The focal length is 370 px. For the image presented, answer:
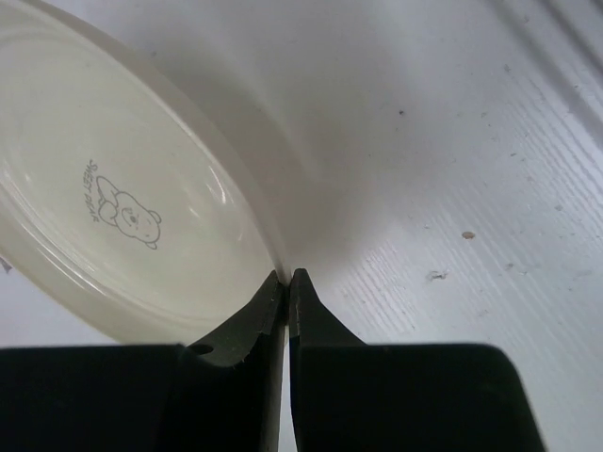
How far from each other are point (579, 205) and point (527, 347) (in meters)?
0.07

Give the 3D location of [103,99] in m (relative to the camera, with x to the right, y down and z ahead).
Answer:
(-0.083, -0.053, 0.152)

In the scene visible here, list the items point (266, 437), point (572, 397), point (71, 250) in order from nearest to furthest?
point (266, 437), point (572, 397), point (71, 250)

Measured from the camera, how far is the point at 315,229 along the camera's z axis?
0.728 feet

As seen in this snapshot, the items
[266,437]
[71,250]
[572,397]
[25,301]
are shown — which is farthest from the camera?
[25,301]

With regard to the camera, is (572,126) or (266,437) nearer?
(266,437)

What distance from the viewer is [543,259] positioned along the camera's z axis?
17.7cm

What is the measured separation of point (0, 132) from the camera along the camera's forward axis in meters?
0.18

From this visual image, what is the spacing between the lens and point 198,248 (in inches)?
7.23

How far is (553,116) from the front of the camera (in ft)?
0.53

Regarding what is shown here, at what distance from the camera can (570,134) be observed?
0.16 m

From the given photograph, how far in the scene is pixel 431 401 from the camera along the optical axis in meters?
0.03

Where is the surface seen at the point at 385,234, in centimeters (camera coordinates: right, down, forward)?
(4.5, 0.3, 20.5)

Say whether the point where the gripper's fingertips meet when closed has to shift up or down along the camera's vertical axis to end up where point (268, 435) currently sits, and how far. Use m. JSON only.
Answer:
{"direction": "down", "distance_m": 0.019}

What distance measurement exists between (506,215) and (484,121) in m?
0.05

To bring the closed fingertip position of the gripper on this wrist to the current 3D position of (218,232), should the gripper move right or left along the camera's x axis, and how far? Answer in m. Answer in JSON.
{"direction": "left", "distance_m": 0.034}

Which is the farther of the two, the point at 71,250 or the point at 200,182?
the point at 71,250

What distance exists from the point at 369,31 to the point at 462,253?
12.2 centimetres

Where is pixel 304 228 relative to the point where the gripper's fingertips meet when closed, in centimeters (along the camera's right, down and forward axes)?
(0.6, -1.9, 7.5)

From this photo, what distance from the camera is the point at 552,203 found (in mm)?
170

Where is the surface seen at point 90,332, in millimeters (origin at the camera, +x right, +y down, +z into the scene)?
(-192, 94, 334)

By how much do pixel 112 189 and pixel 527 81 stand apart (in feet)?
0.66

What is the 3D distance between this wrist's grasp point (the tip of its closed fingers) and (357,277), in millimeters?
77

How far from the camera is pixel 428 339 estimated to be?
0.686 feet

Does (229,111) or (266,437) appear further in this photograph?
(229,111)

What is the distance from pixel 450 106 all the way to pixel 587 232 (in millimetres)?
84

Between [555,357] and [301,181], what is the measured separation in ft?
0.53
